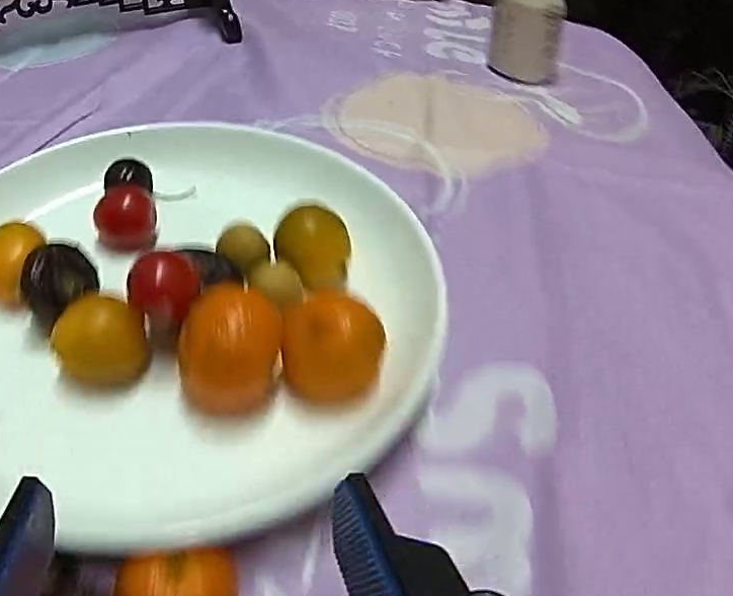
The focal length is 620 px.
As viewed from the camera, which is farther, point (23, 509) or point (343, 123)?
point (343, 123)

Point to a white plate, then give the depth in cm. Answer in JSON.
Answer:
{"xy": [126, 461], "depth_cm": 21.5}

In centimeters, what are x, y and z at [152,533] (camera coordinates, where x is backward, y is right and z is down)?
(-16.7, -6.1, 7.0)

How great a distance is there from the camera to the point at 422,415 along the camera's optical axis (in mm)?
255

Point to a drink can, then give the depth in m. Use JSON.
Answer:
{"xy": [527, 27], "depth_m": 0.492}

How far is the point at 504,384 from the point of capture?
0.883ft

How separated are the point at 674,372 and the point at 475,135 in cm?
22.2

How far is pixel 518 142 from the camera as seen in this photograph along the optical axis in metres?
0.429

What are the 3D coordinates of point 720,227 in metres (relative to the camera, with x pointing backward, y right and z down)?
(-0.373, 0.245, -0.049)

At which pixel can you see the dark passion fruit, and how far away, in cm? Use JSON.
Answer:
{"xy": [57, 276], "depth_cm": 24.0}

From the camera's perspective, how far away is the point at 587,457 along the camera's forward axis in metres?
0.244

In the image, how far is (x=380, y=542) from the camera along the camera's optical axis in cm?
9.8

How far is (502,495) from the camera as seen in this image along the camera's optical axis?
0.750 feet

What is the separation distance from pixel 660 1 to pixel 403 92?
88.10 inches

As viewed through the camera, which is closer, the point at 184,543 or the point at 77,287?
the point at 184,543

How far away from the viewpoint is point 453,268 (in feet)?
1.065

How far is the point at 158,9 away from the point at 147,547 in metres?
0.577

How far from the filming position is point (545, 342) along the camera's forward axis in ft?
0.950

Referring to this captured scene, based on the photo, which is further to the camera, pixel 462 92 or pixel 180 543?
pixel 462 92

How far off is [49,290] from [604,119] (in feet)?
1.431

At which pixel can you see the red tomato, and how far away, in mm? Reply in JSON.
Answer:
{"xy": [163, 281], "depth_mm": 226}
